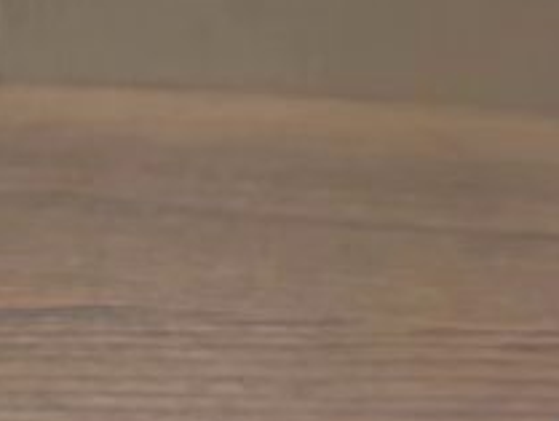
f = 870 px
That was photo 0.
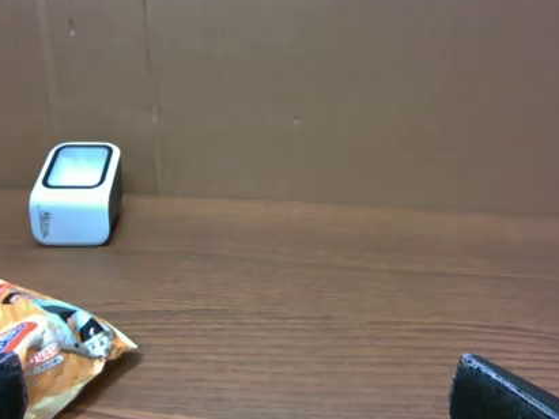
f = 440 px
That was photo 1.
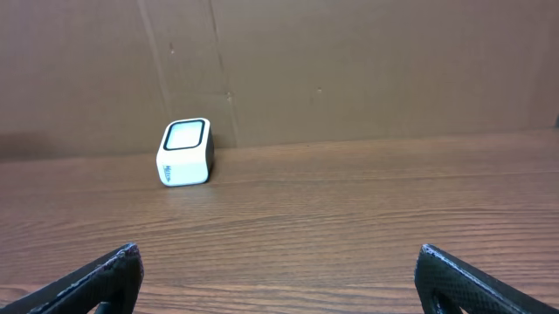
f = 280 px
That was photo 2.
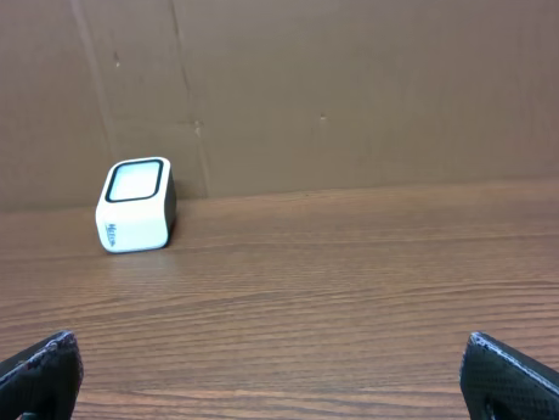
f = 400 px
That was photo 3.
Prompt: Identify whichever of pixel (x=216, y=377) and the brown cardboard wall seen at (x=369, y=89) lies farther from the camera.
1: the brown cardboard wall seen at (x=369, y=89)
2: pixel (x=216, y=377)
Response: 1

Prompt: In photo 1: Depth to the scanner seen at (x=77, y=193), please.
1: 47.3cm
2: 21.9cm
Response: 1

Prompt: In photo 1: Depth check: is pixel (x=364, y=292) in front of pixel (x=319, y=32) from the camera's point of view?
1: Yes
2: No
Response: 1

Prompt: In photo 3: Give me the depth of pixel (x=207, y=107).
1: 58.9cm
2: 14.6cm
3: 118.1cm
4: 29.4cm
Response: 1

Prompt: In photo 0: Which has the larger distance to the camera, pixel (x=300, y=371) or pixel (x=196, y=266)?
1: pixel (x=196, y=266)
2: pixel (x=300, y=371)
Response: 1

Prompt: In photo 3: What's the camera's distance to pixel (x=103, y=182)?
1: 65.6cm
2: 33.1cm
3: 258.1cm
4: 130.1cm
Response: 1

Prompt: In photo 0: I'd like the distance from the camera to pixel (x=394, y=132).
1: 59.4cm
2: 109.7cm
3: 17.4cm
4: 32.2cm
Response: 1

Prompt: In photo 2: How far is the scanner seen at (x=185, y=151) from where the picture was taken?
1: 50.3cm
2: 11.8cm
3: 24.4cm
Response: 1

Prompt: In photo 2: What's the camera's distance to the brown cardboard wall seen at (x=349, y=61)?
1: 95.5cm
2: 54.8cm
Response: 2

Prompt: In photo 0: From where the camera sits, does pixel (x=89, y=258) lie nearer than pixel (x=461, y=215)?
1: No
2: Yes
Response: 2

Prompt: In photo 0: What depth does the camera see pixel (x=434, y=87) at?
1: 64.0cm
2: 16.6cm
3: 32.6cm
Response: 1

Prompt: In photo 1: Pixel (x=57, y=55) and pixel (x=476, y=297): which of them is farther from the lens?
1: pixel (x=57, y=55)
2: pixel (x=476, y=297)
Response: 1

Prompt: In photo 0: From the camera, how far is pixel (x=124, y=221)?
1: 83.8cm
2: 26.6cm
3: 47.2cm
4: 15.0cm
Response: 3

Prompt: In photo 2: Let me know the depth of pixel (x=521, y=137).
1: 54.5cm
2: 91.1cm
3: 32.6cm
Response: 1

